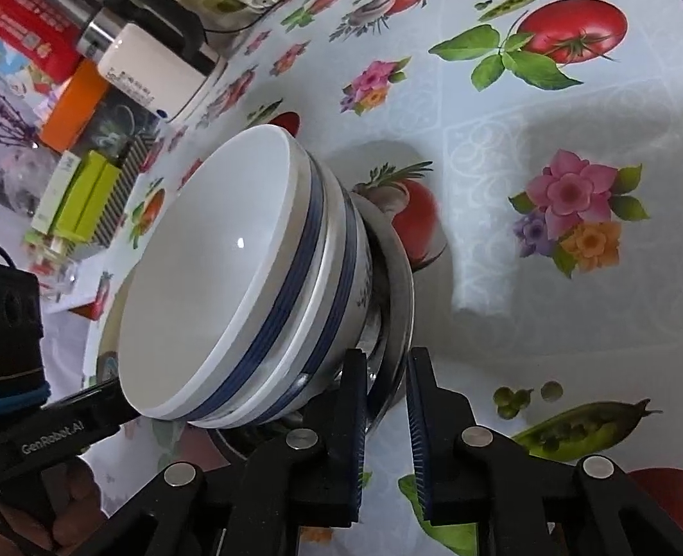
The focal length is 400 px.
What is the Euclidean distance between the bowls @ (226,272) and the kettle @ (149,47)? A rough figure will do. roughly 49 centimetres
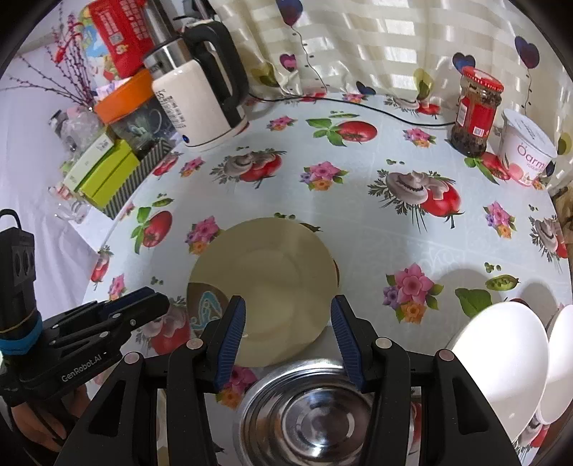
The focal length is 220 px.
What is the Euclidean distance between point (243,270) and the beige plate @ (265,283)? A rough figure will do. roughly 3 centimetres
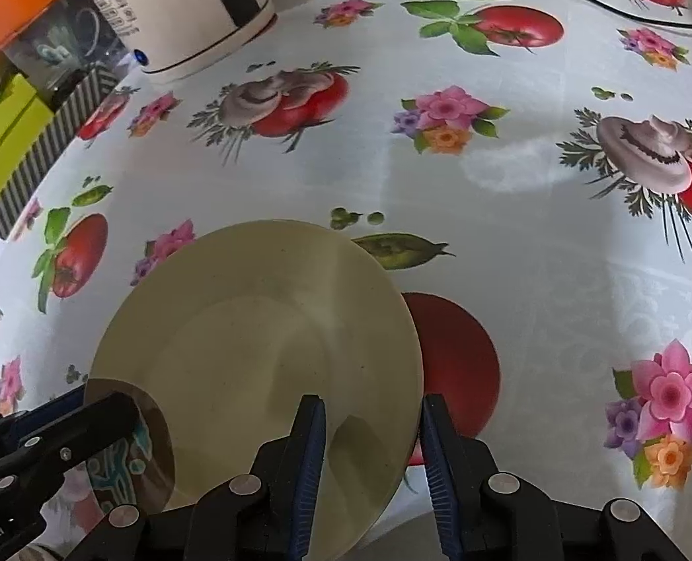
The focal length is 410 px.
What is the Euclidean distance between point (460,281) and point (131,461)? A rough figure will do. roughly 16 centimetres
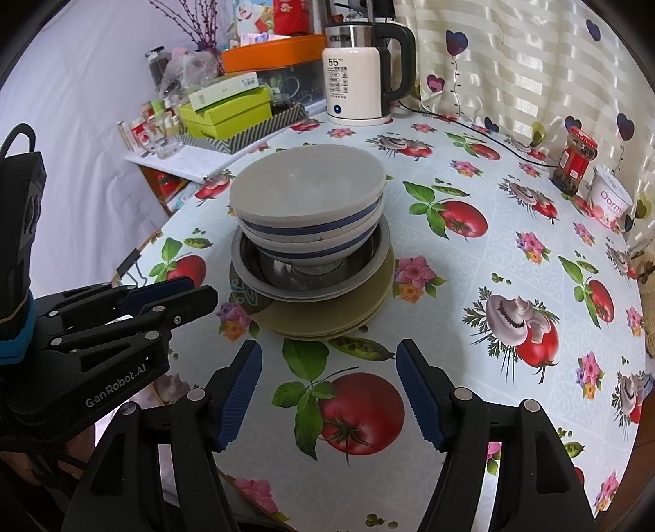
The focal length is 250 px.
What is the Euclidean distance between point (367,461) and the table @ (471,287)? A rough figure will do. roughly 19 centimetres
